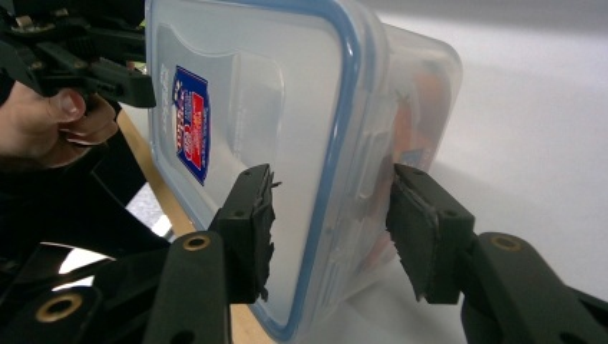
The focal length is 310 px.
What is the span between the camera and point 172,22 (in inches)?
8.13

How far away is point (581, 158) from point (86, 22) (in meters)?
0.336

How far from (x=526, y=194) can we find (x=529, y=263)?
102 millimetres

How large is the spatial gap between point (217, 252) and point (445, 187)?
139 millimetres

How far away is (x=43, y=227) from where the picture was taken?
1.304ft

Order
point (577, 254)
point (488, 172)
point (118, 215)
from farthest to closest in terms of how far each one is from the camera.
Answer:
point (118, 215) → point (488, 172) → point (577, 254)

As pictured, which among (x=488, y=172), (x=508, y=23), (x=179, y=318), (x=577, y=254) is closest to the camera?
(x=179, y=318)

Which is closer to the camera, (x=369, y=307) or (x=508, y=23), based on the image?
(x=369, y=307)

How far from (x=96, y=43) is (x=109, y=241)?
34.7 centimetres

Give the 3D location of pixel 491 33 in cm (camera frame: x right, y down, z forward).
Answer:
(11.6, -8.6, 19.2)

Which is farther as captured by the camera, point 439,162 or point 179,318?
point 439,162

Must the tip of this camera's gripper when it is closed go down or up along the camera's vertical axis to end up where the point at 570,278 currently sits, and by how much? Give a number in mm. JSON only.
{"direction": "down", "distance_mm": 36}

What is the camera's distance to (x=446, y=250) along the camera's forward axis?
2.85 inches

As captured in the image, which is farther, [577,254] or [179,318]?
[577,254]

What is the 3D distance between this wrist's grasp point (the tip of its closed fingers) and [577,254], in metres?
0.107

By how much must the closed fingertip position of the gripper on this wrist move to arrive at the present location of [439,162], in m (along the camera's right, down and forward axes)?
(0.067, -0.012, 0.061)

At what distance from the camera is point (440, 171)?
170mm

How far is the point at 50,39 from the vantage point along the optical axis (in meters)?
0.225

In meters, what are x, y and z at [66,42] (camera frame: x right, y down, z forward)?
(-0.180, -0.098, 0.235)

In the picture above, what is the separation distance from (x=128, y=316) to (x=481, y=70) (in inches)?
8.13

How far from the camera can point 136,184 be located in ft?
3.932

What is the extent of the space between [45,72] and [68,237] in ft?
1.109

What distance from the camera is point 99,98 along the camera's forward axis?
284 mm

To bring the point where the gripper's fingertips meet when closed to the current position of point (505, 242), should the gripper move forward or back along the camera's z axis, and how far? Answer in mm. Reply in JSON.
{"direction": "back", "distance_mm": 44}

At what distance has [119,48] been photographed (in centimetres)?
24.6

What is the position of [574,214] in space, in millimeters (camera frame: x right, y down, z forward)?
(116, 18, 132)

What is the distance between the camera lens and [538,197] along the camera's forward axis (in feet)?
0.464
